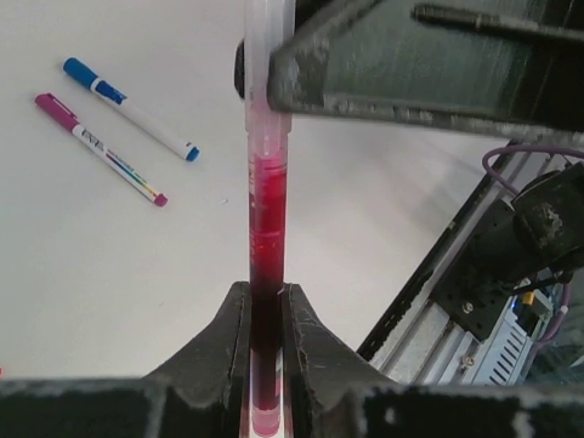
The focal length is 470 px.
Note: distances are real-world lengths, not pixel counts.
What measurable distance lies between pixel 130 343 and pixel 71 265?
7.4 centimetres

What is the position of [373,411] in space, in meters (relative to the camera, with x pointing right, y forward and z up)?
(0.006, 0.034, -0.014)

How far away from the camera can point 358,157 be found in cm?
54.0

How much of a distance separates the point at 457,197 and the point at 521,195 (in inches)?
5.11

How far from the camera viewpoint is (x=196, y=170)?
0.43 m

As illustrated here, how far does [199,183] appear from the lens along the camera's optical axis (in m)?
0.43

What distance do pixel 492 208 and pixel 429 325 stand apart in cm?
20.5

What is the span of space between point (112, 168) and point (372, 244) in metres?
0.26

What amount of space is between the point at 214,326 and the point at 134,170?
1.070 ft

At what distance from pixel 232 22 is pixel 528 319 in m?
0.48

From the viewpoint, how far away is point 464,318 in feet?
1.55

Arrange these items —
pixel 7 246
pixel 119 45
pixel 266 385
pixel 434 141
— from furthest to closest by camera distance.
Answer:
1. pixel 434 141
2. pixel 119 45
3. pixel 7 246
4. pixel 266 385

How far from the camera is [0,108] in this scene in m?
0.38

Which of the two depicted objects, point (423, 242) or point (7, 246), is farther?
point (423, 242)

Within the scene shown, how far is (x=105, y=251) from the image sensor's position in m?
0.36

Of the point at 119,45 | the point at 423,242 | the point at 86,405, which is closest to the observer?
the point at 86,405

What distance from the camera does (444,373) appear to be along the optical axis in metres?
0.44

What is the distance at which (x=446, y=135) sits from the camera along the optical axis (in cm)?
63.7

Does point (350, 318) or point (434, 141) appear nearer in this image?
point (350, 318)

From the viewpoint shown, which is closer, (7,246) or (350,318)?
(7,246)

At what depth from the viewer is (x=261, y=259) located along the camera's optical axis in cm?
12.4

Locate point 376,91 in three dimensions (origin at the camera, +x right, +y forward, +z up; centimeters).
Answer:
(1.9, 10.6, 2.8)

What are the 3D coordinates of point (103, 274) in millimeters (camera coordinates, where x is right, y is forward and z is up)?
(-142, 349, -42)
